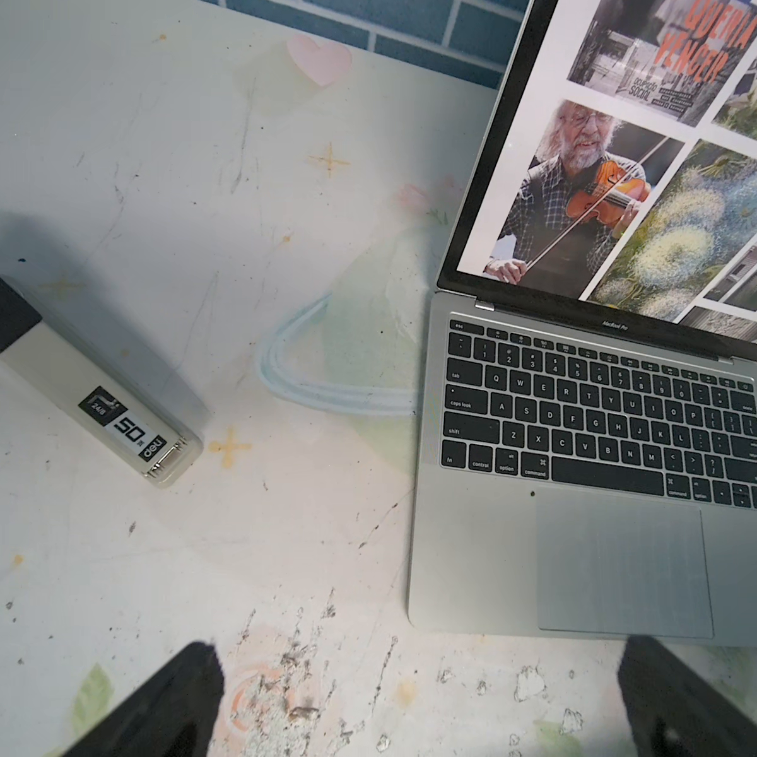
The grey stapler at (45, 353): how far in front of the fingers, along the direction the hand points? 5.2 in.
how far sideways is the grey stapler at (45, 353) from the tool tip Left by 7.1 in.
Using the camera on my hand, how far up or down is the grey stapler at (45, 353) from where I point? Up by 0.7 in.
